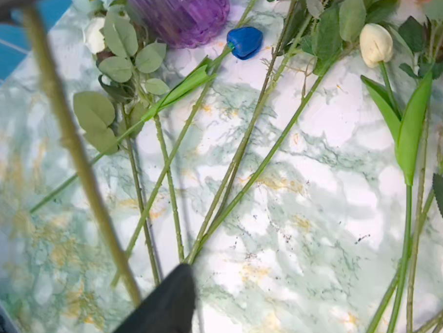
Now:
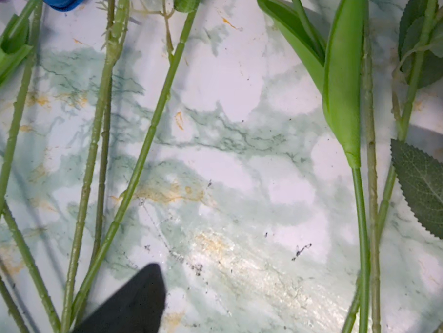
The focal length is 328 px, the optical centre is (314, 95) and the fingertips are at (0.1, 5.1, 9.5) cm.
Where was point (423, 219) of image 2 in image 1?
out of view
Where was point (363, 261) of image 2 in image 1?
[405, 250]
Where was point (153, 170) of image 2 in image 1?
[271, 166]
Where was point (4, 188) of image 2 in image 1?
[171, 158]
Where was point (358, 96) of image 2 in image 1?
[418, 142]
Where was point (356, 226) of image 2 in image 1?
[403, 226]
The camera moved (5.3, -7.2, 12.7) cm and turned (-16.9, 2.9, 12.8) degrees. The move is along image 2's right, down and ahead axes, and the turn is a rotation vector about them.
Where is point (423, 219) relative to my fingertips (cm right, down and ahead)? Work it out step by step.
In image 1: out of view, so can't triangulate
Estimated depth: about 17.6 cm
Right of the camera: about 5.8 cm
Down from the camera: about 6.2 cm
Offset = (right, down, depth) - fingertips = (5.8, 6.2, 17.6) - (0.1, 5.1, 9.5) = (5.7, 1.1, 8.1) cm
Would closing now pinch that exact spot? no
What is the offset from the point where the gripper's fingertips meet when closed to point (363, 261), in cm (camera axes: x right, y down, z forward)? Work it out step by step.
In image 1: (405, 250)
Lens distortion: small
With the camera's turn undone = (405, 250) rotated by (16.9, -2.9, -12.8) degrees = (400, 123)
Shift in y = 123 - 261 = -138 px
Pixels from centre = 123 - 95 = 28 px
Depth = (focal length * move down - pixels from centre * move ahead) / shift = (328 * (-7.2) - 28 * 12.7) / (-138) = (-2361.6 - 355.6) / (-138) = -2717.2 / (-138) = 19.7 cm
Right of the camera: about 2.9 cm
Down from the camera: about 9.3 cm
Offset = (right, down, depth) - fingertips = (2.9, 9.3, 19.7) - (0.1, 5.1, 9.5) = (2.8, 4.2, 10.2) cm
Would closing now pinch that exact spot? no
